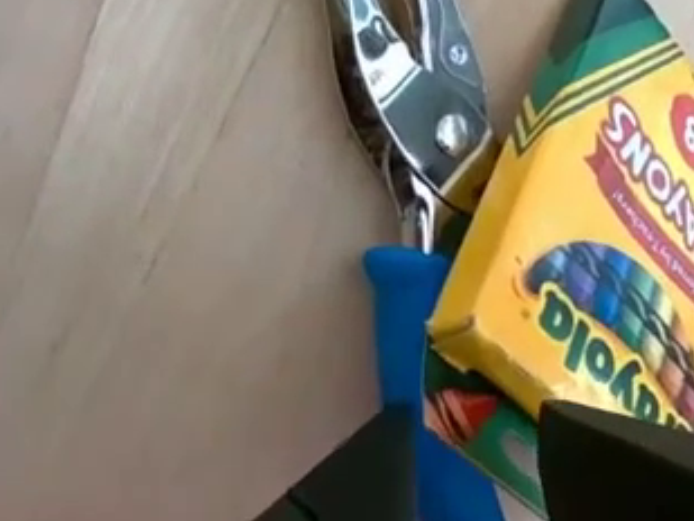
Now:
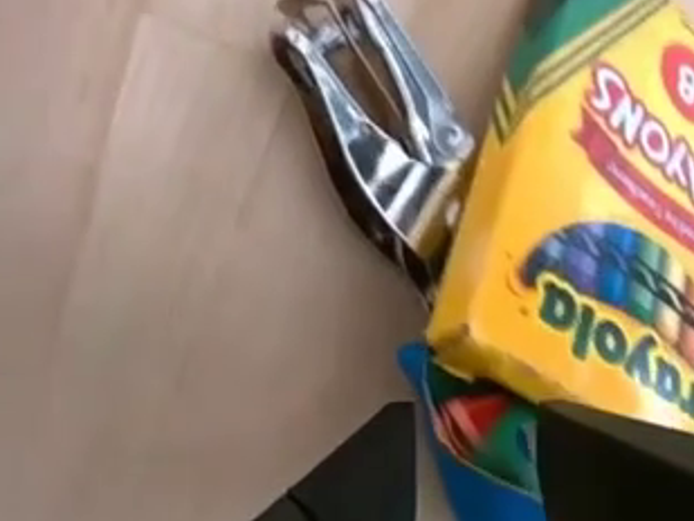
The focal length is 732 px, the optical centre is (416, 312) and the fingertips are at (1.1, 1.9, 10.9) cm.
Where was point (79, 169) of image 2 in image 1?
[61, 61]
